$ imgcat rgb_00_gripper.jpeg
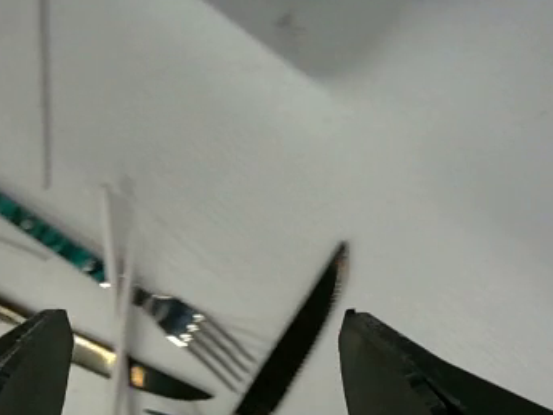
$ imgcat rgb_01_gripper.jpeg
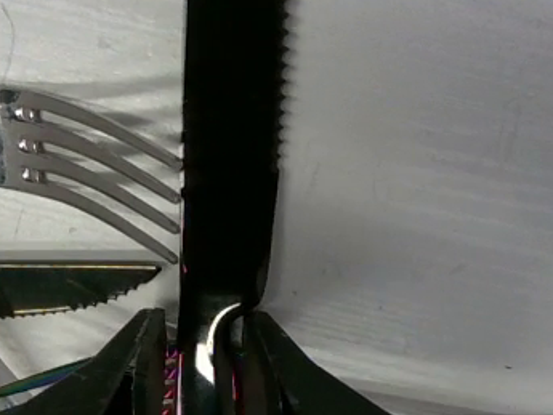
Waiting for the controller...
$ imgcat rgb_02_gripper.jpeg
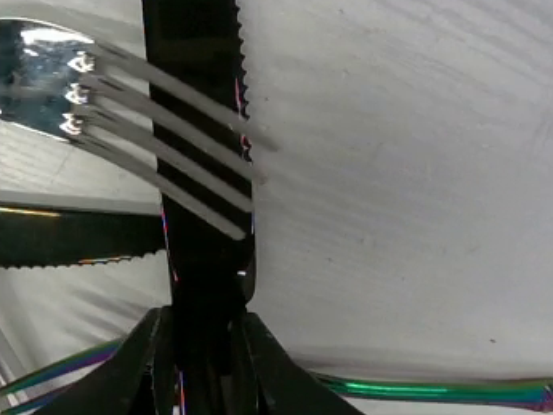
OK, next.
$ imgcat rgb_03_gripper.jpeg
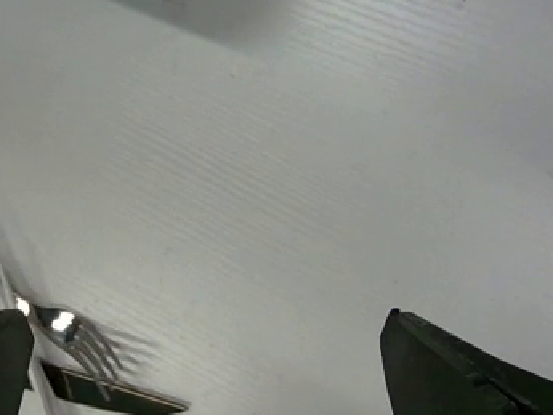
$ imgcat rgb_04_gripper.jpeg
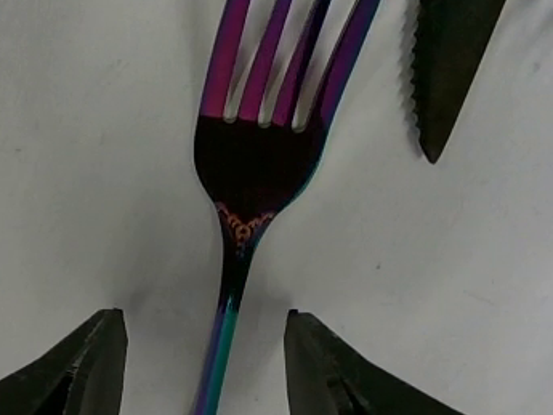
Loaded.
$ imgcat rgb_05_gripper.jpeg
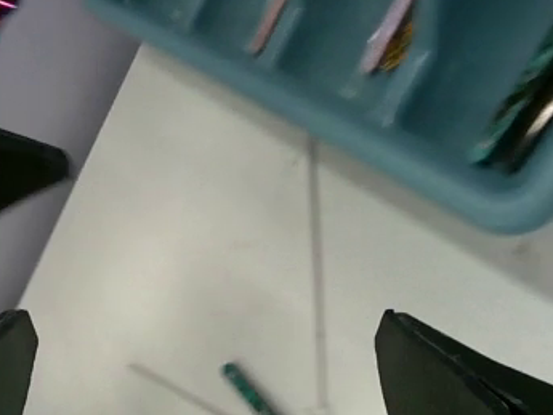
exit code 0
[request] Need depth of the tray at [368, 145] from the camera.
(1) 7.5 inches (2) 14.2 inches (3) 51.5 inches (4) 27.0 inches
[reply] 2
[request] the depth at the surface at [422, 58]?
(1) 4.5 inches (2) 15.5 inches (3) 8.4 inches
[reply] 2
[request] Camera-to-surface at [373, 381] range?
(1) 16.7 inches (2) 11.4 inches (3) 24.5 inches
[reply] 1
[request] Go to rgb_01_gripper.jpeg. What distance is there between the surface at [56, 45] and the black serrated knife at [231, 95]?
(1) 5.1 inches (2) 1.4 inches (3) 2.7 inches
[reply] 2
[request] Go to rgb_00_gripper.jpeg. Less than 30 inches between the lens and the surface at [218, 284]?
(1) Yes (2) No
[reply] 1
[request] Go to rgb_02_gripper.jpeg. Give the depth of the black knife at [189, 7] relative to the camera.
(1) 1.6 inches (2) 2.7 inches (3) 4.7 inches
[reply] 3
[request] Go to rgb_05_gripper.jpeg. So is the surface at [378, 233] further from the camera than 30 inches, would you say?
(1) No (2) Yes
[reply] 1
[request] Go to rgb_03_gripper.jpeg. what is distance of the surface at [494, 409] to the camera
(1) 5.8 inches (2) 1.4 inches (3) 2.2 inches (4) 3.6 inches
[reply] 4
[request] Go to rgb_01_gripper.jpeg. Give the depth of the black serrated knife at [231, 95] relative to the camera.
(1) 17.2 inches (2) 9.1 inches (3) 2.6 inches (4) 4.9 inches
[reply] 4
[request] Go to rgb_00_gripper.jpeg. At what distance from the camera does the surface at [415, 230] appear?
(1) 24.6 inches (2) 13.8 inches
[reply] 2
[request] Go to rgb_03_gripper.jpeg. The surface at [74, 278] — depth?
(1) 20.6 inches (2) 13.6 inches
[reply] 2
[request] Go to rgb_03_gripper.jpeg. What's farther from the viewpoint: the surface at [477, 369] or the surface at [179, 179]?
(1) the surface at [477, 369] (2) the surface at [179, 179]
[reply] 2
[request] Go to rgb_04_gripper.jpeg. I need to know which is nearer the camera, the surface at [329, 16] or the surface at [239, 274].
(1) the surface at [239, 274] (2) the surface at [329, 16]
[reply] 2
